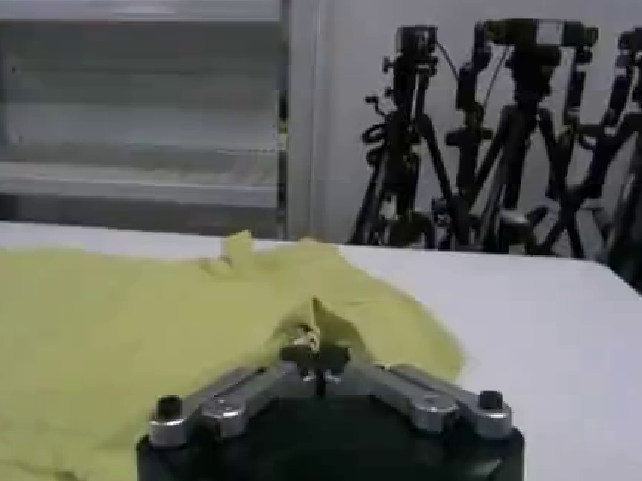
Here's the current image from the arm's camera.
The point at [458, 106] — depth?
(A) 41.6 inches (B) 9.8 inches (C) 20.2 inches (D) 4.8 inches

A

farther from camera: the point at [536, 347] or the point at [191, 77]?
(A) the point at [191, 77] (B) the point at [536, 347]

A

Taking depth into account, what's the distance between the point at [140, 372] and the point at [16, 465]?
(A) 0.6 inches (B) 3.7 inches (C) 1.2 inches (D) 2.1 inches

B

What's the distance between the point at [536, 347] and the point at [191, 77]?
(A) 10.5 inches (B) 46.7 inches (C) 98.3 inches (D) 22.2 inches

B

